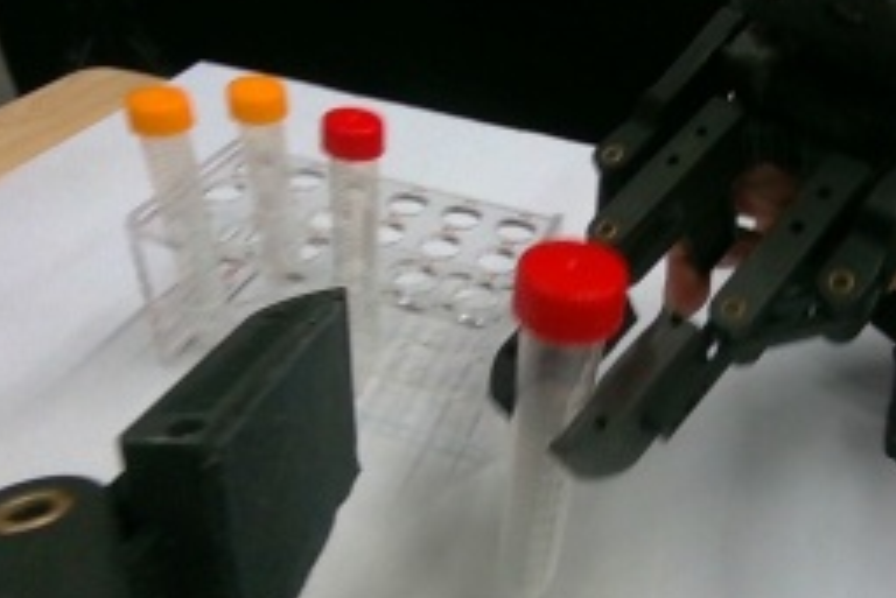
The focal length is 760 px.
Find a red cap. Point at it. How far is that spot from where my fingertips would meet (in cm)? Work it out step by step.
Where the fingertips would meet: at (617, 362), depth ≈ 11.4 cm
Red cap: at (572, 285), depth ≈ 14.0 cm
Ahead = object depth − fingertip depth = 14.0 − 11.4 = 2.6 cm
Right of the fingertips ≈ -0.6 cm
Down from the fingertips ≈ -1.2 cm
Total distance = √(ahead² + right² + down²) = √(2.6² + (-0.6)² + (-1.2)²) = 2.9 cm
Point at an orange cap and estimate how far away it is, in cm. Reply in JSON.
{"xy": [159, 106], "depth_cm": 26.1}
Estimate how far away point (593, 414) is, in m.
0.16
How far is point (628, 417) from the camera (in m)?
0.16
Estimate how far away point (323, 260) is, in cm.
29.2
